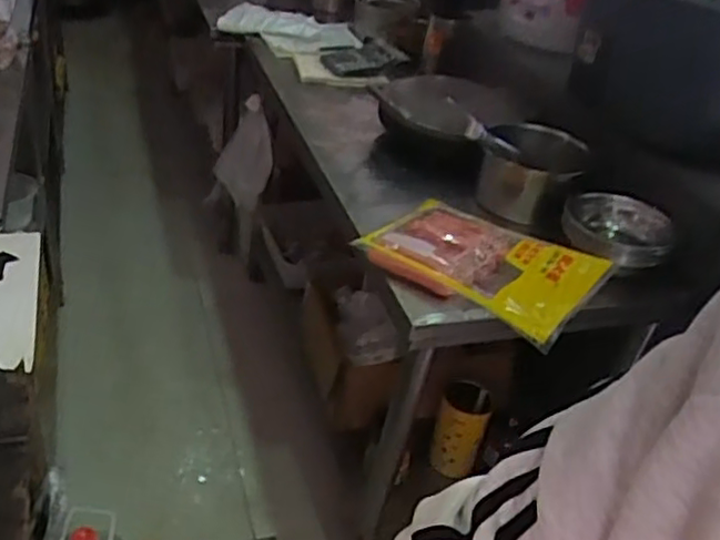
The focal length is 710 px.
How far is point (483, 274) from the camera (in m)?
1.02
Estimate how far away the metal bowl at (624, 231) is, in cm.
110.2
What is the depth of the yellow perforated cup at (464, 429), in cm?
146.3
